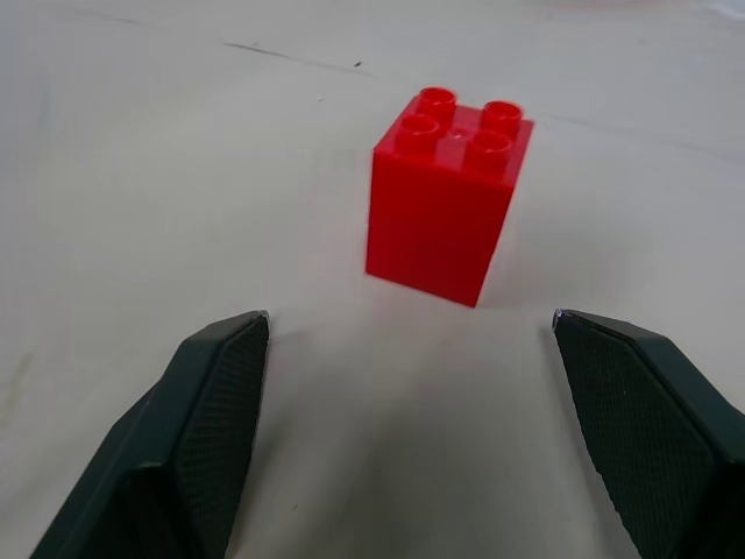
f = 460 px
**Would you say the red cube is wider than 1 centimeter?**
yes

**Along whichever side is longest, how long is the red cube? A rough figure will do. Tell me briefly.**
close to 4 centimeters

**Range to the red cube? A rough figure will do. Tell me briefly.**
It's roughly 9 centimeters from the lens.

